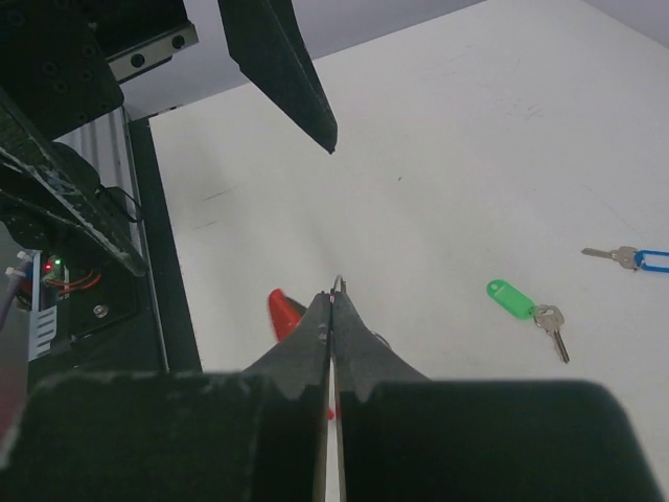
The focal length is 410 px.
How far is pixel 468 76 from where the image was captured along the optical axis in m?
0.568

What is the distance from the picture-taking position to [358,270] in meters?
0.418

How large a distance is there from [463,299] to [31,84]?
1.145ft

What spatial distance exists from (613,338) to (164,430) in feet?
1.346

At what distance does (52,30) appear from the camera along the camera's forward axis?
0.461 feet

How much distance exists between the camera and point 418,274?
407 mm

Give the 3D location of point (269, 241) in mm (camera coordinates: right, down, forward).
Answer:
(-74, -17, 452)

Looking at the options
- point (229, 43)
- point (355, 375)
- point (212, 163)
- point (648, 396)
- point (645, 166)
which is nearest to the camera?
point (355, 375)

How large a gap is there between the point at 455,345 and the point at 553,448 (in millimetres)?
351

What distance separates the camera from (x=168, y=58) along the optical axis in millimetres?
182

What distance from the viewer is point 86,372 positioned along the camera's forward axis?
38.7 centimetres

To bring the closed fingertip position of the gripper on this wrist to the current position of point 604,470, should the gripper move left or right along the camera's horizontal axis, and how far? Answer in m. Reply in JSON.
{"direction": "right", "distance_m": 0.021}

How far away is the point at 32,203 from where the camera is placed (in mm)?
319

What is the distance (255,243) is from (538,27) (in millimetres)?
540

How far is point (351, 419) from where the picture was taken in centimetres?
4.6

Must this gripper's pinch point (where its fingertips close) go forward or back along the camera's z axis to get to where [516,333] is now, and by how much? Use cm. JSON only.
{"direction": "forward", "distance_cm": 21.3}

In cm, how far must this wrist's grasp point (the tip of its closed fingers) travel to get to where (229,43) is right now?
12.1

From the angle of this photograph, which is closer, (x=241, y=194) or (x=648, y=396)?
(x=648, y=396)

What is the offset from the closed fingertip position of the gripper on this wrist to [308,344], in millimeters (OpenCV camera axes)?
(-5, 3, -52)

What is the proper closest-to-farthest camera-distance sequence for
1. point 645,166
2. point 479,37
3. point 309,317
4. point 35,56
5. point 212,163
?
point 309,317 < point 35,56 < point 645,166 < point 212,163 < point 479,37

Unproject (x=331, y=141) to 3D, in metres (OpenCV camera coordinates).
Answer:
(-0.002, -0.046, 0.162)

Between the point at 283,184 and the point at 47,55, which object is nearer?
the point at 47,55

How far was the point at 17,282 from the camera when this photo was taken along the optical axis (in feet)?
1.501

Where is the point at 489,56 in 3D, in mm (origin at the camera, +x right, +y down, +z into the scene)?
(223, -289, 587)

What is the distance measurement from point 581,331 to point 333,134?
31.3 centimetres

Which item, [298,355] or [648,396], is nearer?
[298,355]

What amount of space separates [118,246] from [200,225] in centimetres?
36.5
